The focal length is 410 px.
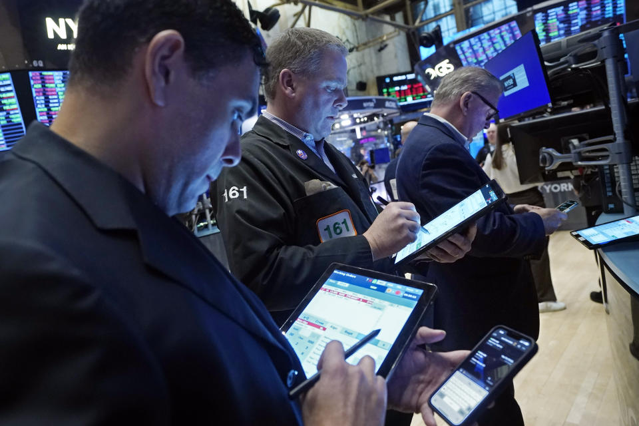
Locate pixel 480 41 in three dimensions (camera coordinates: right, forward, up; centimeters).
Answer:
(184, 470, 195)

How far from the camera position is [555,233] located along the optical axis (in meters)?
6.60

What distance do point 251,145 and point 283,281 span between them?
1.53ft

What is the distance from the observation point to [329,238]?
1299 millimetres

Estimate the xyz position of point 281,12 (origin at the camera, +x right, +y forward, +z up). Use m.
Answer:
(-0.99, 10.91, 5.31)

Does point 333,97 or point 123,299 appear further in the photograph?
point 333,97

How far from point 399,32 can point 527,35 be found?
13399 millimetres

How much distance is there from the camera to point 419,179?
71.2 inches

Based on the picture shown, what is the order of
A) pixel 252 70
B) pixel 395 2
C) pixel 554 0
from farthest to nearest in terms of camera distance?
pixel 395 2, pixel 554 0, pixel 252 70

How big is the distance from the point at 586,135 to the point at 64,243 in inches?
94.3

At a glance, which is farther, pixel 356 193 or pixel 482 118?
pixel 482 118

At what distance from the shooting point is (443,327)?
194cm

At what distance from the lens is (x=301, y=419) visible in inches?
24.2

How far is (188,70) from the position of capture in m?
0.60

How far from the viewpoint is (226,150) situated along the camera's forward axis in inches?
28.5

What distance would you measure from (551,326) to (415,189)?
2364mm

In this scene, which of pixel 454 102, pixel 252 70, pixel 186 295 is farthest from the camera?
pixel 454 102

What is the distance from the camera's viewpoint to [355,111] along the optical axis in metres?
10.6

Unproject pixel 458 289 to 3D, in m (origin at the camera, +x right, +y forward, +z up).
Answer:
(0.63, 1.86, -0.35)

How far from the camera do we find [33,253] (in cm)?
40

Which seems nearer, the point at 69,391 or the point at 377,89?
the point at 69,391

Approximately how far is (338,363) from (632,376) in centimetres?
118

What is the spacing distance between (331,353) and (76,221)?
42 centimetres
